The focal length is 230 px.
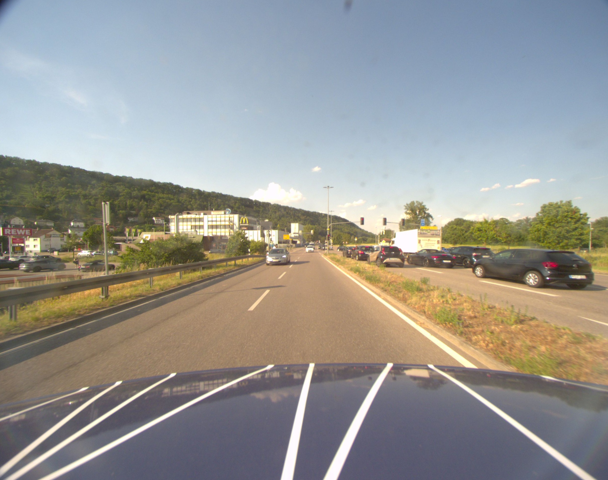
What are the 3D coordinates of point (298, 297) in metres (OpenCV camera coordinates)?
(-0.19, 1.87, 7.47)

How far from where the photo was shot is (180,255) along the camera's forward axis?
15930mm

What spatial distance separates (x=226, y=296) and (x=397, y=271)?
34.3 feet

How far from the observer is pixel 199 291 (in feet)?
29.9

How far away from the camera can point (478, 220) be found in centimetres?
5568

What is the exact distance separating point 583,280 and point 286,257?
16.3 metres

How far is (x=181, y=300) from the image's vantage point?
762 cm

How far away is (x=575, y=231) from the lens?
29.6 metres

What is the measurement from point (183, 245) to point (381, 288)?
13523mm

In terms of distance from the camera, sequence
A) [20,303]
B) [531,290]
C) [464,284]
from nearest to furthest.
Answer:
[20,303] → [531,290] → [464,284]

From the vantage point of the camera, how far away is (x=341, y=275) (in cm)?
1204

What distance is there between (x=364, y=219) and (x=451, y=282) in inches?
1227

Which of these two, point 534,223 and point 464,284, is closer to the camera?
point 464,284

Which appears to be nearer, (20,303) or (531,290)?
(20,303)

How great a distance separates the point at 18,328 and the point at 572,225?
4880 cm

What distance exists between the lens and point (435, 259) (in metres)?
15.3

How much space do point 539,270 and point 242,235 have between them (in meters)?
30.7

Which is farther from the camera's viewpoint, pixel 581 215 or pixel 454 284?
pixel 581 215

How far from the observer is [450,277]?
1127 centimetres

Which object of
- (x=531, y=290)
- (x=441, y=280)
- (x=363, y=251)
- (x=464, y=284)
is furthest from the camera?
(x=363, y=251)

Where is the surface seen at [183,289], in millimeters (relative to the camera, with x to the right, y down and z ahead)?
(-4751, 1973, 9221)

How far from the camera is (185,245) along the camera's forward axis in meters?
15.9

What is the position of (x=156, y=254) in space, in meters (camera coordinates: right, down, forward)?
(-8.85, 0.88, 14.21)
